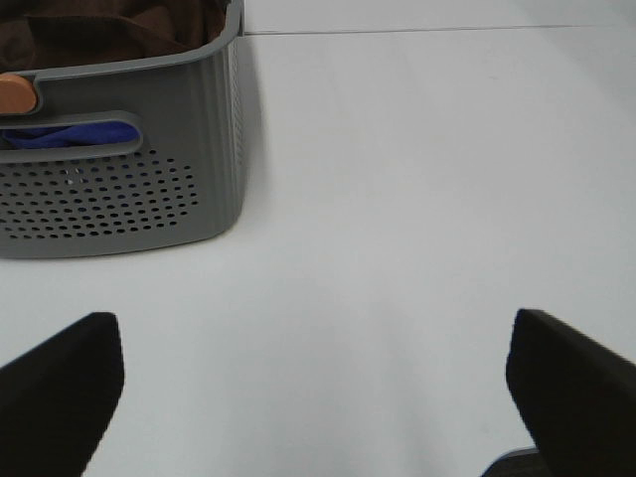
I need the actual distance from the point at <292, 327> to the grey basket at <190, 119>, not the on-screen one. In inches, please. 7.0 inches
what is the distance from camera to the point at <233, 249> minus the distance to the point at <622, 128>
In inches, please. -5.5 inches
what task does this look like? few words Possibly handling laundry or cloth
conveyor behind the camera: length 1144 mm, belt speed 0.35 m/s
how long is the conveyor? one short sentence The conveyor is 1144 mm long.
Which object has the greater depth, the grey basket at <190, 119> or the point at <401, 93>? The point at <401, 93>
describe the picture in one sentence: A grey plastic basket holding dark brown and blue cloth-like material sits at the upper left of a white surface, with an orange object at its left and two black gripper fingers at the bottom corners.
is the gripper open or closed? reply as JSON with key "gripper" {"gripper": "open"}
